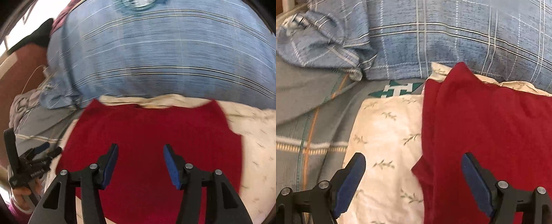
**Question:** Distance from the leaf-print white cloth at (x=384, y=130) to the spot at pixel (x=520, y=17)?
[a] 31 in [b] 64 in [c] 15 in
**Answer:** [c]

**Question:** Estimate depth: the spot at pixel (x=357, y=93).
[a] 6 in [b] 11 in
**Answer:** [b]

**Question:** At what distance from the camera does the leaf-print white cloth at (x=384, y=130) appear?
[a] 8 in [b] 4 in [c] 2 in
**Answer:** [a]

**Question:** Depth reading at the spot at pixel (x=345, y=76)?
[a] 10 in [b] 3 in [c] 1 in [d] 5 in
**Answer:** [a]

**Question:** Ranking the spot at pixel (x=434, y=65) and the spot at pixel (x=358, y=29) by distance from the camera, which comes out farther?
[a] the spot at pixel (x=358, y=29) [b] the spot at pixel (x=434, y=65)
**Answer:** [b]

**Question:** Using depth, how far is the spot at pixel (x=357, y=93) from the spot at pixel (x=392, y=62)?
[a] 1 in [b] 7 in [c] 4 in [d] 2 in
**Answer:** [c]

